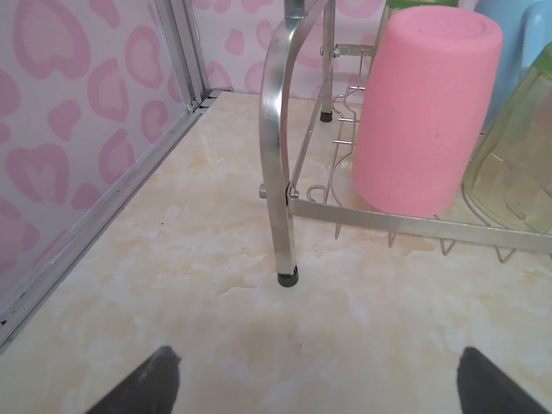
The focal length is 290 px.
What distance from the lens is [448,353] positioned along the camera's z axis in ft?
0.588

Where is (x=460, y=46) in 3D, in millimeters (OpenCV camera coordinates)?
(87, -71, 125)

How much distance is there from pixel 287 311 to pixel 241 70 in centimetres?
37.5

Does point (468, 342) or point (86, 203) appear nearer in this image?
point (468, 342)

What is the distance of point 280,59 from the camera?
0.468 ft

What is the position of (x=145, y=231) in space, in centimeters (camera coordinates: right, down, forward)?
(-11.2, 1.9, 27.5)

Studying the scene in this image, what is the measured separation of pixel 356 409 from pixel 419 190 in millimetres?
128

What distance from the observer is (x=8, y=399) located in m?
0.195

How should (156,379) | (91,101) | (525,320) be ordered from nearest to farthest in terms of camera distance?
(156,379) < (525,320) < (91,101)

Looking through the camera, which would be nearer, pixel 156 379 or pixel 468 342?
pixel 156 379

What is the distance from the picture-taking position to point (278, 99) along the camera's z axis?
141 mm

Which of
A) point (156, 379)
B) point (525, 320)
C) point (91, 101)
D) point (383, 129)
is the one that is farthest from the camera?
point (91, 101)

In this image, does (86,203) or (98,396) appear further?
(86,203)

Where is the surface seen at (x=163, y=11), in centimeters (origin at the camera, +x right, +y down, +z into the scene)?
(-14.7, -24.4, 40.5)

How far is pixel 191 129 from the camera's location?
1.254ft

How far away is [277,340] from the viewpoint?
19.9 cm

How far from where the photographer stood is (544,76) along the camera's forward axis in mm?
134

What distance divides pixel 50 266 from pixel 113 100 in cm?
18.3

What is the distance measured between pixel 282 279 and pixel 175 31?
14.70 inches

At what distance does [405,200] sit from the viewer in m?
0.183

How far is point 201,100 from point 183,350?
38.4 cm

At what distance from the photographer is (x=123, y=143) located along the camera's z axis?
39.4 centimetres

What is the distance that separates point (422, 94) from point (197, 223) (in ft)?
0.684
